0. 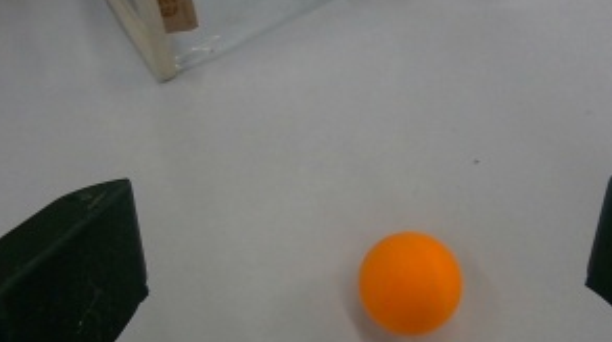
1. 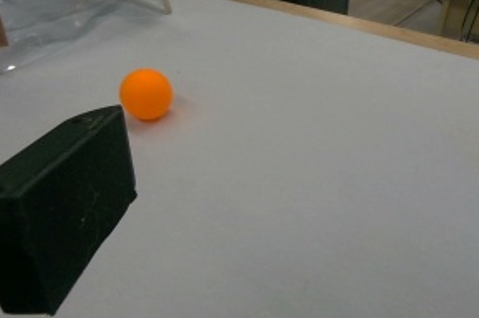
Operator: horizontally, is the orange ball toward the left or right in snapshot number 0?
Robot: right
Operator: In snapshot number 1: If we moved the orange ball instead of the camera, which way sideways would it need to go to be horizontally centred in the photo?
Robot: right
